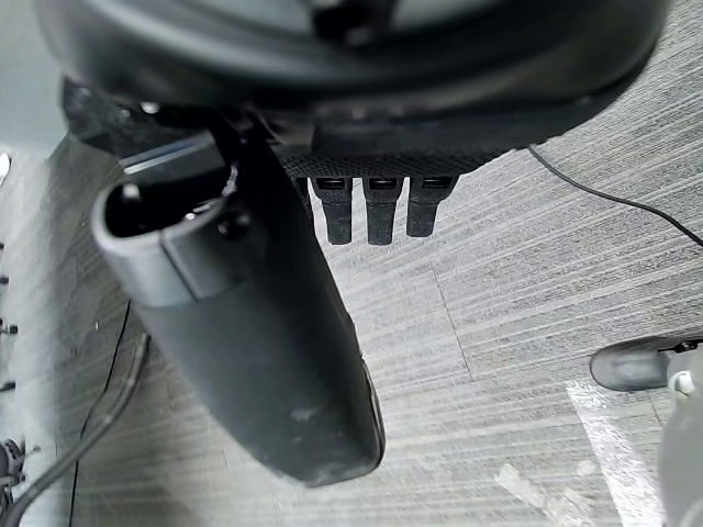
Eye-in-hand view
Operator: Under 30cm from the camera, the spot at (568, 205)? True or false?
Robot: false
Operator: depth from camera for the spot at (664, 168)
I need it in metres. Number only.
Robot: 0.499
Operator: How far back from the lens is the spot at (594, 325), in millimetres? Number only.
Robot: 523
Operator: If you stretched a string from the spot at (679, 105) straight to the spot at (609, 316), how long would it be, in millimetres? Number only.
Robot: 345
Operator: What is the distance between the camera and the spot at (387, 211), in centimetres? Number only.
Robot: 15.6
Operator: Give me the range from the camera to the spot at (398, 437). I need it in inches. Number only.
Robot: 26.4
